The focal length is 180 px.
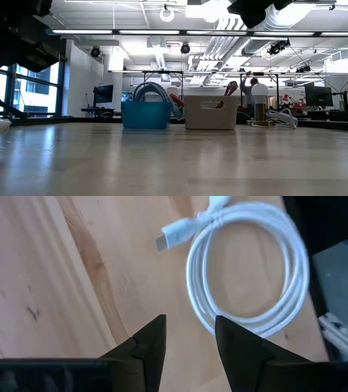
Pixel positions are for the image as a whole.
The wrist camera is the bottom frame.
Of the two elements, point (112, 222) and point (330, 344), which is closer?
point (112, 222)

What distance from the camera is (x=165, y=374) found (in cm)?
17.4

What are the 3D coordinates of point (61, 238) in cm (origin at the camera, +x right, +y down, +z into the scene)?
(-9.8, -4.9, 15.0)

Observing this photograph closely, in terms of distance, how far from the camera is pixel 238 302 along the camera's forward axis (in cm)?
19.6

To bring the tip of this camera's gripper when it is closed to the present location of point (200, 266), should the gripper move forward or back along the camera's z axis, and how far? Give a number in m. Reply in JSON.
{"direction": "forward", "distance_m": 0.063}

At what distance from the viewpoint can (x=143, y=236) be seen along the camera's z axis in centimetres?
16.8

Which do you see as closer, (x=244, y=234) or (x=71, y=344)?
(x=71, y=344)

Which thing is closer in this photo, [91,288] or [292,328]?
[91,288]

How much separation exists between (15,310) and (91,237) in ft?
0.28

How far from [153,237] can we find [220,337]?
120 millimetres

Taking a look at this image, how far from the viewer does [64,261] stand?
150 mm

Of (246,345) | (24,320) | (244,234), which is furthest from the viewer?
(244,234)

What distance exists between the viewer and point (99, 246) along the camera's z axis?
0.517 feet

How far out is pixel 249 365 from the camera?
6.4cm

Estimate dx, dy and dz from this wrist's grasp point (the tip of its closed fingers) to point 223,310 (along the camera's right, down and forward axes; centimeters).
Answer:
(4.2, -0.3, 8.0)

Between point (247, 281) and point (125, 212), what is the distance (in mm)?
147

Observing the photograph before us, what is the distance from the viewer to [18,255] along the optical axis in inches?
5.56

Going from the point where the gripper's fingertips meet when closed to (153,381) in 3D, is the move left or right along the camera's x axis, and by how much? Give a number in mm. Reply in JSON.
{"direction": "left", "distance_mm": 20}

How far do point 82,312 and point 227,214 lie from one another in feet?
0.54

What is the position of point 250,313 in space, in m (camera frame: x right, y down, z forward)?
(0.085, 0.020, 0.200)

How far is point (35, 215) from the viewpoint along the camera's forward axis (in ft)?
0.47

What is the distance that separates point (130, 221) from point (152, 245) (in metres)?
0.03

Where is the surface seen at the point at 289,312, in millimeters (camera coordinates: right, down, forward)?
(131, 19, 199)

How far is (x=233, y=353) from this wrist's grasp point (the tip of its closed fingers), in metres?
0.04

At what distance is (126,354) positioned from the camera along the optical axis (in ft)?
0.20

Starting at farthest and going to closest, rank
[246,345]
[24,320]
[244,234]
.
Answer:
1. [244,234]
2. [24,320]
3. [246,345]

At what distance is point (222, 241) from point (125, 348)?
164 millimetres
